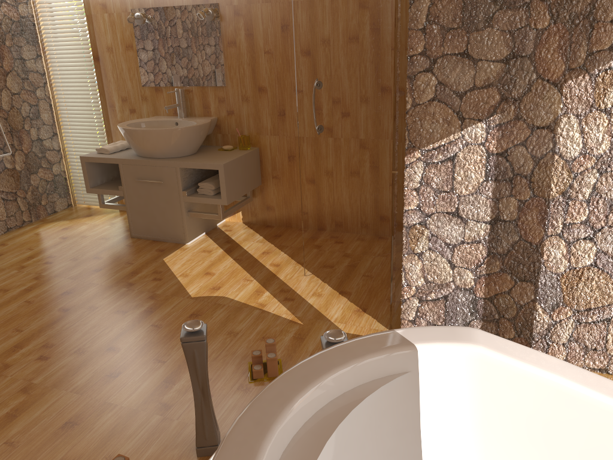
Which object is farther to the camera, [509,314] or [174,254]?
[174,254]

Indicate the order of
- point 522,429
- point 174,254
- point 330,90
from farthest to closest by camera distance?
1. point 174,254
2. point 330,90
3. point 522,429

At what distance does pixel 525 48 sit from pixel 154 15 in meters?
2.71

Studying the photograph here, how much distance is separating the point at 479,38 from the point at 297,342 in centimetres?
145

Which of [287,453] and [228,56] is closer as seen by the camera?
[287,453]

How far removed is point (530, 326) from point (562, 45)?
1056 mm

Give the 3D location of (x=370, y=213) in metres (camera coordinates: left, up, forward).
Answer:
(-0.37, 0.10, 3.08)

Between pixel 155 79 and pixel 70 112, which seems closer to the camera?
pixel 155 79

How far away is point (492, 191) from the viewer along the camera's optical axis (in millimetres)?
1985

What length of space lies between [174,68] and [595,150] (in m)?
2.83

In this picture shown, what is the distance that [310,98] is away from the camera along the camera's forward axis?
268 centimetres

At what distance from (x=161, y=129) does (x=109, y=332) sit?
137 cm

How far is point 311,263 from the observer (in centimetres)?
298

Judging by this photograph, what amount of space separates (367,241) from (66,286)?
1.75m

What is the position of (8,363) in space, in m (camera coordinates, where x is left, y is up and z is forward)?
(1.31, -0.59, 2.33)

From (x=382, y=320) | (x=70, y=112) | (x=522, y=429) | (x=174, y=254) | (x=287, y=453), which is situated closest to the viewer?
(x=287, y=453)

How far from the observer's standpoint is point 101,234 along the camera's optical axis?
3.84m

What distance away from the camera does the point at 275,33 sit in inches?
133

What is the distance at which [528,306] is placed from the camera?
2087mm

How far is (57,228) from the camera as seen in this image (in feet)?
13.1

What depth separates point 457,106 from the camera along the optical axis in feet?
6.34

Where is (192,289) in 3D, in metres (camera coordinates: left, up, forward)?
(0.63, -0.33, 2.94)

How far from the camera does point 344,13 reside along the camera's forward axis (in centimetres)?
263
